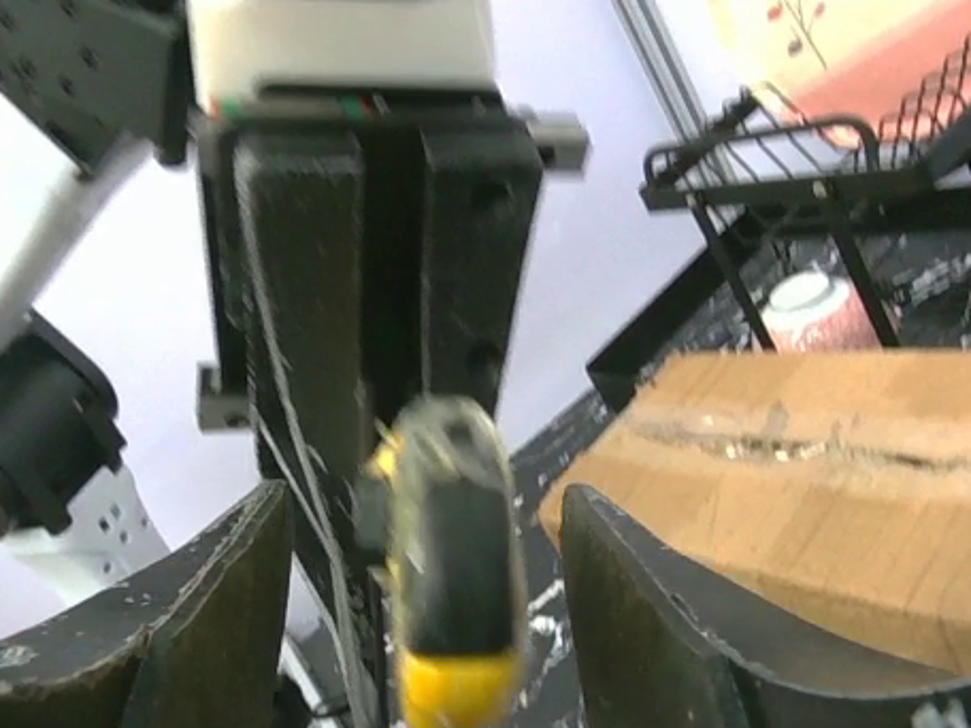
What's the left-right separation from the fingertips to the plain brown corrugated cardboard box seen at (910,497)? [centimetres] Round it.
right by 19 centimetres

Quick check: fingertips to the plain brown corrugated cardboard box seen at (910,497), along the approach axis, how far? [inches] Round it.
4 inches

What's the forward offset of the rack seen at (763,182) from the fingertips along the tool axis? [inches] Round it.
13 inches

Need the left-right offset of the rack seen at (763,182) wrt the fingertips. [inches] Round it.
right by 8 inches

